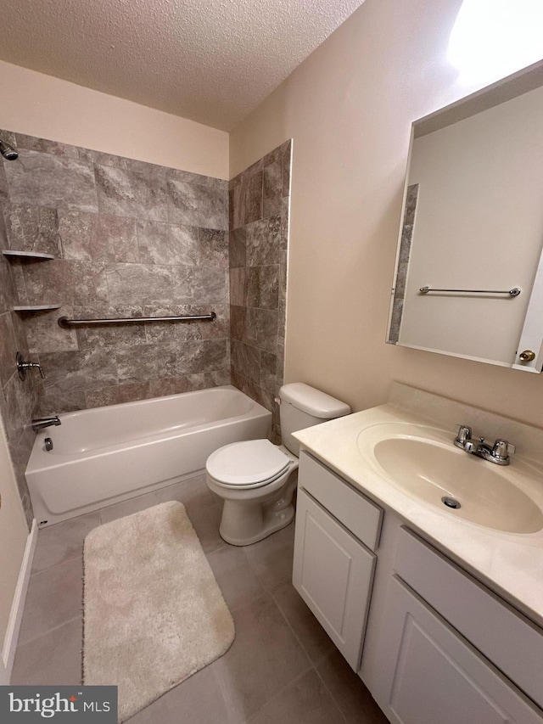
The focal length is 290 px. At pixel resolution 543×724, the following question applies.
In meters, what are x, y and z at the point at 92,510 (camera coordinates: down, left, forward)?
(0.91, 1.09, 1.76)

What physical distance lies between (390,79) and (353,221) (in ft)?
1.66

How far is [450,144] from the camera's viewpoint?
96 centimetres

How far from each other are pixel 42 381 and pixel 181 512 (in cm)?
133

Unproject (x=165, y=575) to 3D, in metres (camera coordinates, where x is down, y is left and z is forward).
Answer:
(1.01, 0.50, 1.36)

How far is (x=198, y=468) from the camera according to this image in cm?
207

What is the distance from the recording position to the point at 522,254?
0.84m

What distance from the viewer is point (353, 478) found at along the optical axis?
2.56 feet

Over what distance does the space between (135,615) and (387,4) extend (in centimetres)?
263

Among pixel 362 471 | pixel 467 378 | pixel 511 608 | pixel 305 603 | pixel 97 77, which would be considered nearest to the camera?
pixel 511 608

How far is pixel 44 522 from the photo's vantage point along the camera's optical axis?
1627 mm

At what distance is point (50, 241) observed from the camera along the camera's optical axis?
6.11 ft

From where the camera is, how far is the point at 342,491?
2.80 feet

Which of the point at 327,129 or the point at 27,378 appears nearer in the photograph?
the point at 327,129

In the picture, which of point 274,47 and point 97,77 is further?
point 97,77

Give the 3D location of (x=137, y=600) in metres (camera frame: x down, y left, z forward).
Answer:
(1.03, 0.58, 1.25)

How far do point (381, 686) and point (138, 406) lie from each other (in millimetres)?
2133

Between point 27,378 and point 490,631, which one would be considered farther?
point 27,378

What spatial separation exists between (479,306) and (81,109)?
2.50 metres

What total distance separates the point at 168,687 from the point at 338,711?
0.57 metres

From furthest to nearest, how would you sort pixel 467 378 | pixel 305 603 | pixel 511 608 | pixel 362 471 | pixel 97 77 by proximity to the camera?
pixel 97 77 → pixel 305 603 → pixel 467 378 → pixel 362 471 → pixel 511 608

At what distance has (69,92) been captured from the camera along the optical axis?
1755 mm

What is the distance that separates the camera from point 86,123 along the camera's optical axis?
1842 millimetres
